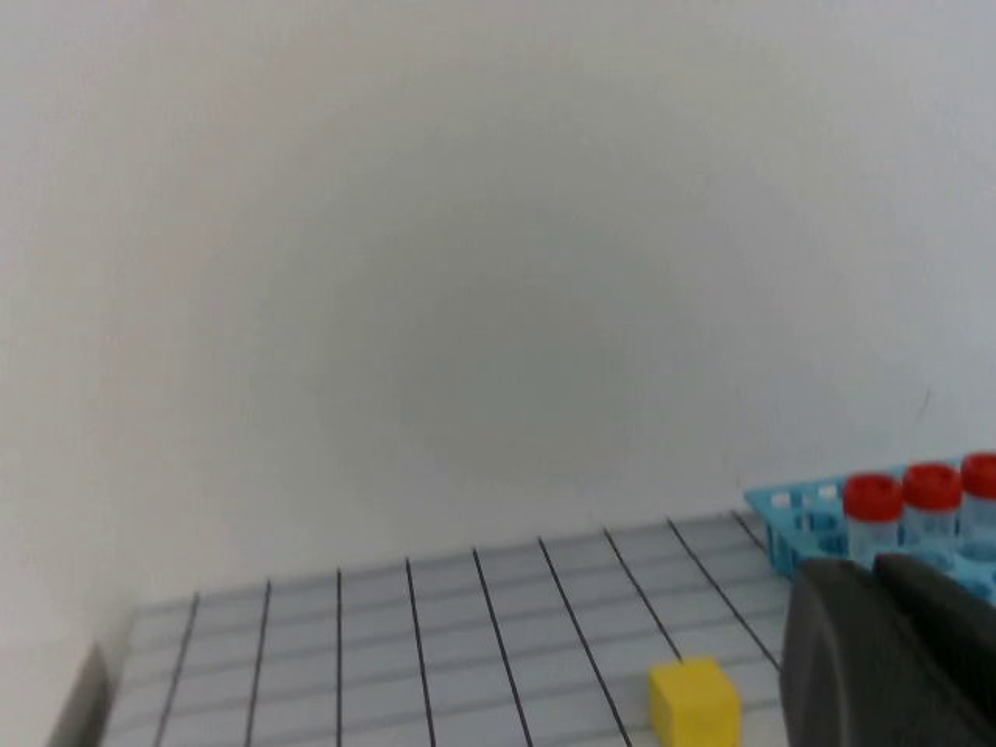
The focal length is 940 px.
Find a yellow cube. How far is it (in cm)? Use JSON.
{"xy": [693, 699], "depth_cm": 48.8}
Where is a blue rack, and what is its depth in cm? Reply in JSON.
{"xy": [800, 512], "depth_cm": 64.7}
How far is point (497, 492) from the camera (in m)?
0.726
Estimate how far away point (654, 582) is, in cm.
67.7
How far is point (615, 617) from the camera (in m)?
0.639
